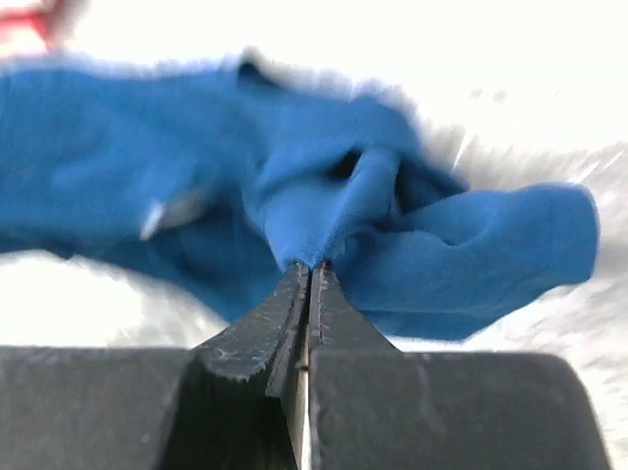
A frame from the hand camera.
The spot at (282, 15) lies at roughly 16.6 inches from the camera.
The spot at (365, 347) and the spot at (488, 150) sit about 11.2 inches from each other.
In this image, the depth of the spot at (12, 284) is roughly 22.5 inches.
The range from the camera to the spot at (154, 13) is 19.8 inches.
The spot at (365, 347) is at a depth of 3.2 inches.
